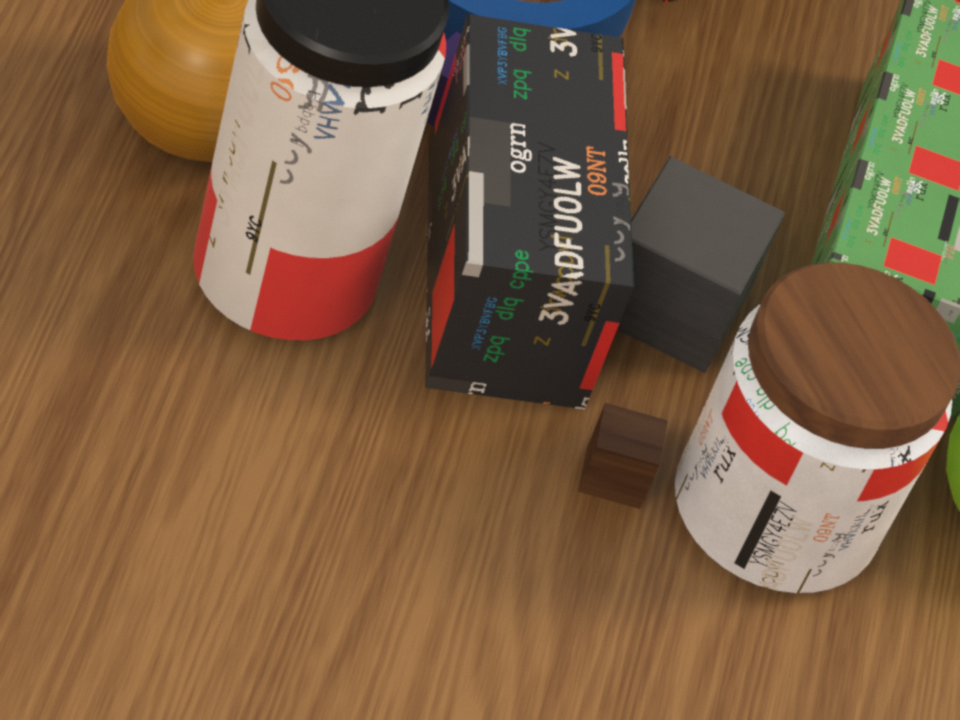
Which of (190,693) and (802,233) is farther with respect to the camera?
(802,233)

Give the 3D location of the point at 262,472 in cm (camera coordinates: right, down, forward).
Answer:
(-7.7, 4.0, 101.4)

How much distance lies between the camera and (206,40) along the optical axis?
3.431 feet

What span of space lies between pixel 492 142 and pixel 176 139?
12.0 cm

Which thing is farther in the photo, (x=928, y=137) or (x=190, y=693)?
(x=928, y=137)

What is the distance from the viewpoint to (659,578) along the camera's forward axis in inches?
40.24

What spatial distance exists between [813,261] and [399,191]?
19.9cm

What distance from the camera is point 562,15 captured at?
1.16 meters

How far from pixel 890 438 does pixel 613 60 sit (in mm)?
199

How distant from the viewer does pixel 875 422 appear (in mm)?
954

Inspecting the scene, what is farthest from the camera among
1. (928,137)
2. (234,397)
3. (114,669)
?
(928,137)

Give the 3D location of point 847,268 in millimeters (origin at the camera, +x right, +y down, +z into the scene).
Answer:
(127, -32, 994)

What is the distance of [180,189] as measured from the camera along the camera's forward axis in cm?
108.7

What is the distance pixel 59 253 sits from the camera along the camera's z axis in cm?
105.5

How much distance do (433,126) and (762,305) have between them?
0.685 ft

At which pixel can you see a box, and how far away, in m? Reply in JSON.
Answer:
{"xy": [528, 214], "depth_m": 1.017}

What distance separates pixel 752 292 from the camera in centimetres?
111.7

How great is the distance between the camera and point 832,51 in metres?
1.21
